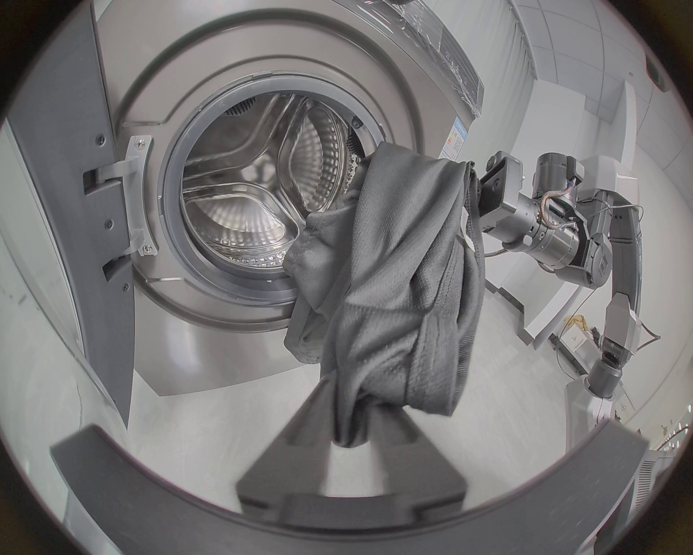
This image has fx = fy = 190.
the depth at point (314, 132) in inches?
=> 16.8
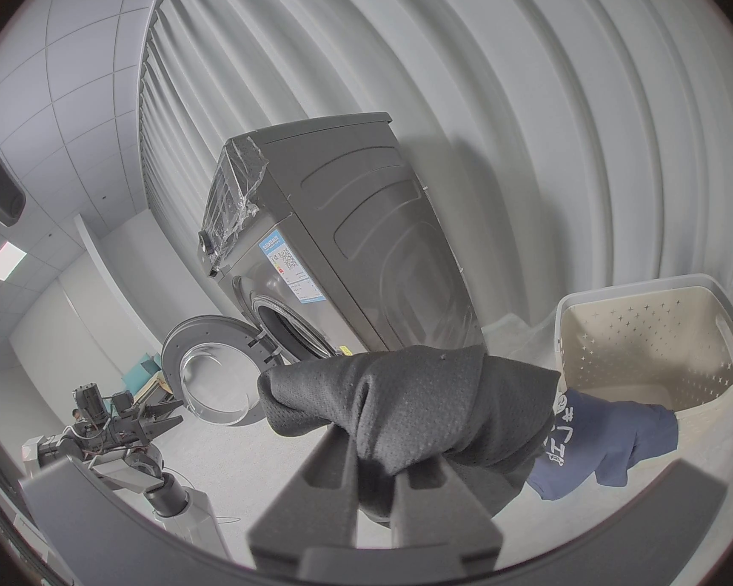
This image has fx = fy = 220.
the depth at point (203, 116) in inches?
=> 33.8
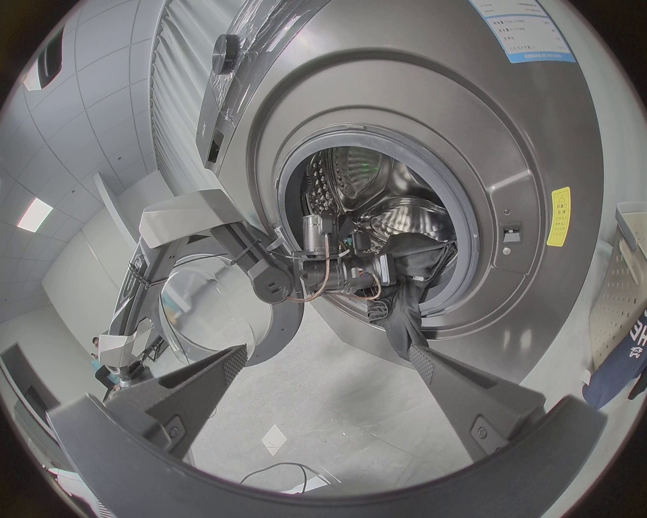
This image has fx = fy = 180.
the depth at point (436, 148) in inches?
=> 4.7
